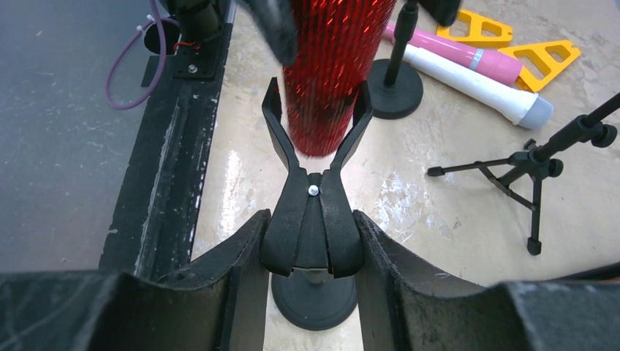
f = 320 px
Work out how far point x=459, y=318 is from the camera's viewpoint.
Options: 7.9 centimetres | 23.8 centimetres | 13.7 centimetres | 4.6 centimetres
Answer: 4.6 centimetres
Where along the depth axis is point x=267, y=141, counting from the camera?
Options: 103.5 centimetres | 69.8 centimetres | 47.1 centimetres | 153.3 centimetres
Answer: 47.1 centimetres
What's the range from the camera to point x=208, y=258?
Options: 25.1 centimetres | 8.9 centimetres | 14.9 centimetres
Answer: 8.9 centimetres
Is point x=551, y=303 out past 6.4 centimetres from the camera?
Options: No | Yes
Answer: No
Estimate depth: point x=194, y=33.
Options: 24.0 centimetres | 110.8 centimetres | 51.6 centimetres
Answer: 51.6 centimetres
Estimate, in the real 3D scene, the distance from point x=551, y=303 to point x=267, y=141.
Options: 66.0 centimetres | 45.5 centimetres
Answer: 45.5 centimetres
